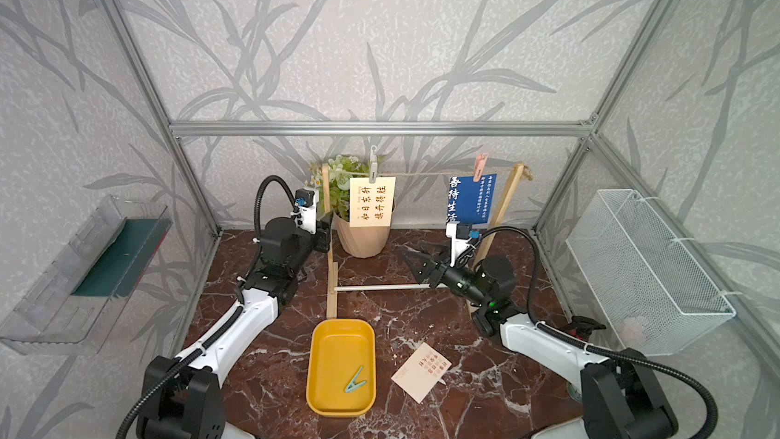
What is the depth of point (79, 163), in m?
0.688
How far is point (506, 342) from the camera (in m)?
0.627
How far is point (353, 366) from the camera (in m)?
0.891
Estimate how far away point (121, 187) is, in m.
0.812
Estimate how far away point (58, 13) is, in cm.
63.7
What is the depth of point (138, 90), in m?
0.854
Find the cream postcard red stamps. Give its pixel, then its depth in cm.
(425, 367), 89.8 cm
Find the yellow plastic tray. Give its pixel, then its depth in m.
(337, 349), 0.921 m
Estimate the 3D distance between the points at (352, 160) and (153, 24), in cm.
54.6
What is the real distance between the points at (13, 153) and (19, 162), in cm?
1.5
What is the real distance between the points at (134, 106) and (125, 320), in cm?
52.8
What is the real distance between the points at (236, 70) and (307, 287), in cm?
62.2
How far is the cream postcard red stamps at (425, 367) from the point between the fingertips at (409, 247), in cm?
34.4
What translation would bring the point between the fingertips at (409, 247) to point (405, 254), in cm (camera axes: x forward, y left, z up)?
-4.0, 1.4, -1.6
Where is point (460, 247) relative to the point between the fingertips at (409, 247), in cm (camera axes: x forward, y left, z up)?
-7.2, -9.4, -0.2
